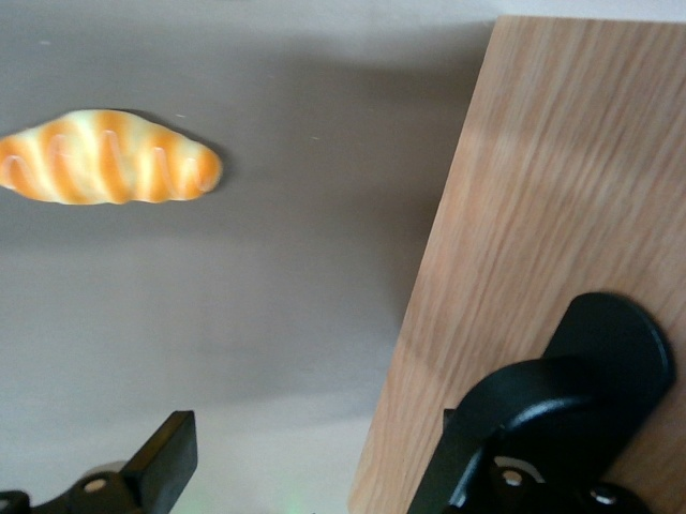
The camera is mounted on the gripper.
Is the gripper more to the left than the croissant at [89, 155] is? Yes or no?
No.

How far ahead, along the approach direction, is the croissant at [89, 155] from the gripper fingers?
11.1 centimeters.

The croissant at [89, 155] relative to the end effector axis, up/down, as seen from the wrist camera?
10.2 centimeters up.

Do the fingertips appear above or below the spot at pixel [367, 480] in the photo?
Above.

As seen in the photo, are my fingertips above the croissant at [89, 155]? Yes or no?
No.

